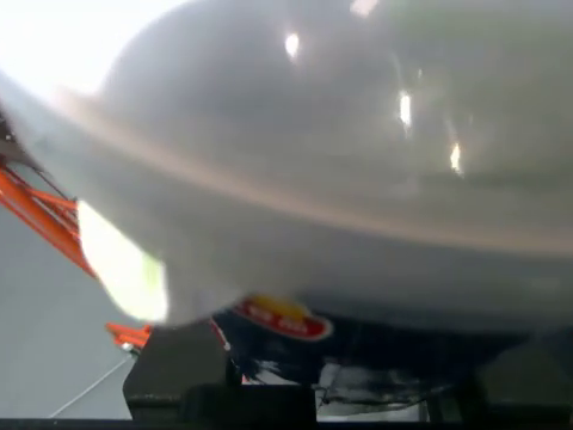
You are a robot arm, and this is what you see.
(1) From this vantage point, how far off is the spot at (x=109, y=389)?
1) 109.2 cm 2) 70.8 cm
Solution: 1
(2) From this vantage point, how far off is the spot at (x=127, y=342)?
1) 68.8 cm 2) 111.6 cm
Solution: 2
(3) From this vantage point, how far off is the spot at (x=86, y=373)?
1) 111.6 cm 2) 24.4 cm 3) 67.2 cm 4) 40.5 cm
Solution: 1
